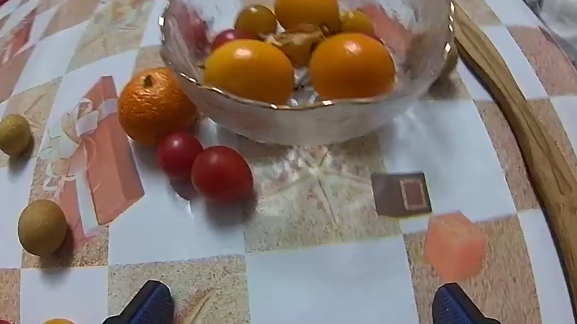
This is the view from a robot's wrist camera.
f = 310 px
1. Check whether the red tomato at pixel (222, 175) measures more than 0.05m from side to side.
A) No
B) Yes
A)
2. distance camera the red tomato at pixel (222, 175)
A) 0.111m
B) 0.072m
A)
